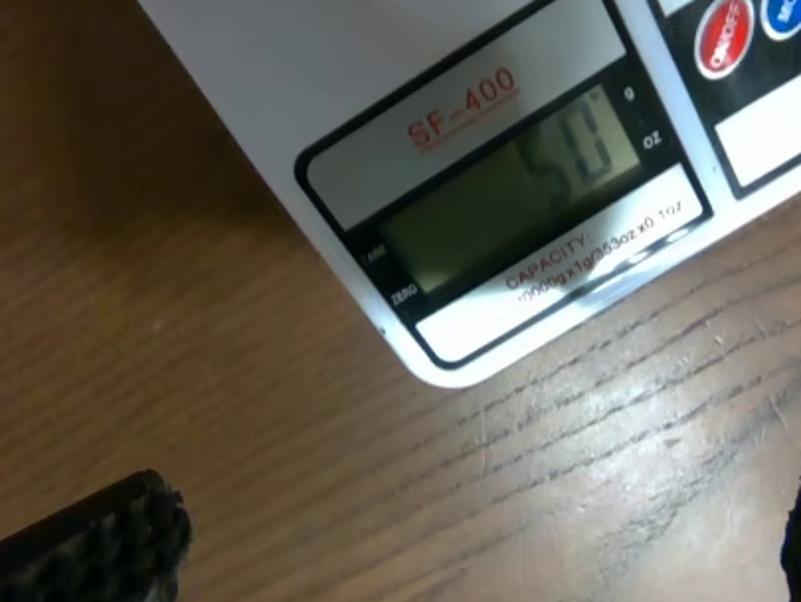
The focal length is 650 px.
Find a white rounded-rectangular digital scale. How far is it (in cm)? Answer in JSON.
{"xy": [523, 105], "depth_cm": 12.4}
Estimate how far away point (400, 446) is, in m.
0.165
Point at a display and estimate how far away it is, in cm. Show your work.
Position in the image: (533, 189)
Opposite edges: (408, 266), (624, 129)
Apparent span = sqrt((624 - 408)^2 + (266 - 129)^2) = 256 px
Real span ≈ 5.1 cm
Depth = focal length * real span / apparent span = 650 * 5.1 / 256 = 12.9 cm
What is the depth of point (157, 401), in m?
0.158
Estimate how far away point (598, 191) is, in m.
0.132
